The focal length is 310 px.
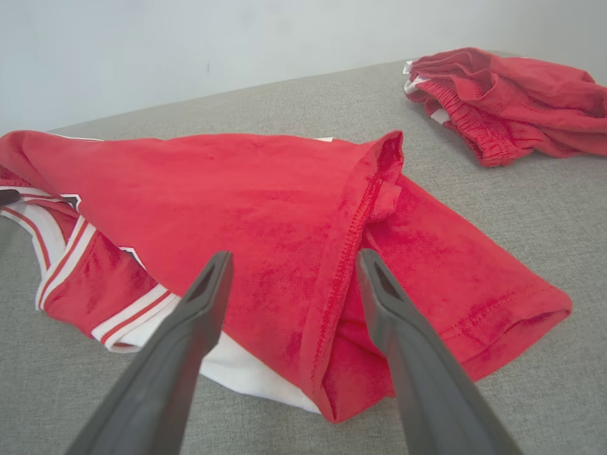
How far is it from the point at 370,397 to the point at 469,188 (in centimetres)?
15.8

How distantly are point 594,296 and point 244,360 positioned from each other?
19.2 centimetres

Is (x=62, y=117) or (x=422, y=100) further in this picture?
(x=62, y=117)

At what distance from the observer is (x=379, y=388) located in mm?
143

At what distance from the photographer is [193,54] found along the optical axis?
0.562 metres

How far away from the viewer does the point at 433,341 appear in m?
0.069

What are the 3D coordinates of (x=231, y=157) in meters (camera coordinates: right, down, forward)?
(-0.055, -0.053, 0.237)

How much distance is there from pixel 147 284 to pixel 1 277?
0.126m

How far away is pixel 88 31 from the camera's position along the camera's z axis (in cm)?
52.7

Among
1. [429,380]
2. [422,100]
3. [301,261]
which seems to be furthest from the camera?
[422,100]

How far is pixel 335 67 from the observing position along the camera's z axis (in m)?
0.589

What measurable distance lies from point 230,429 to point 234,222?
11.4 centimetres

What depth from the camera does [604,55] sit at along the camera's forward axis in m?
0.585

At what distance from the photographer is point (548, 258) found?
175 mm

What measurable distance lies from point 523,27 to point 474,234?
0.597m

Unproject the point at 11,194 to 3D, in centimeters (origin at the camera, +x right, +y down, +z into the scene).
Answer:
(-24.9, -2.8, 25.6)

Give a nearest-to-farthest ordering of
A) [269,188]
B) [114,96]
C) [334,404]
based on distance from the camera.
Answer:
[334,404] → [269,188] → [114,96]

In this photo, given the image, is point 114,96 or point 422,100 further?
point 114,96

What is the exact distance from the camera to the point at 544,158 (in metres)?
0.230

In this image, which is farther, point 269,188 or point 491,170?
point 491,170

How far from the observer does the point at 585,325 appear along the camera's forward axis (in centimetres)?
15.0

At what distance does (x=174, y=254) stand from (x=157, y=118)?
0.264 m

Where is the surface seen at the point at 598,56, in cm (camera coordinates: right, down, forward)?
(57.2, -33.3, 58.7)
